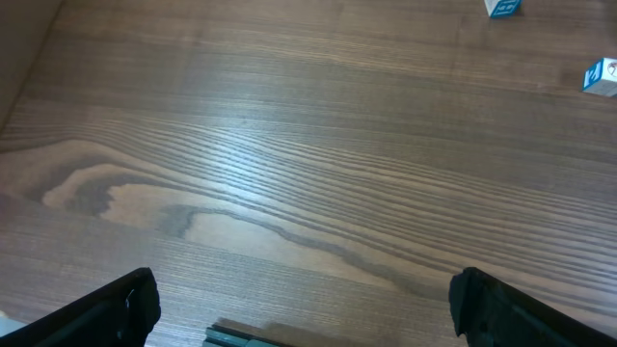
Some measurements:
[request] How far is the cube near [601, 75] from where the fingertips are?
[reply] 439 mm.
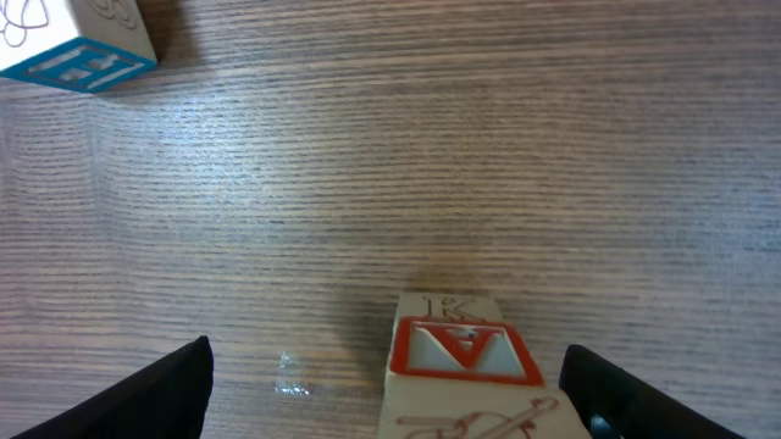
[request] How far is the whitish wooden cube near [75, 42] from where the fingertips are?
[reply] 116 mm.
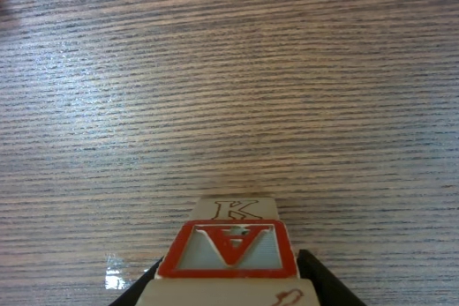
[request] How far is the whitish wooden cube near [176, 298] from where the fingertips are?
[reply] 45 mm.
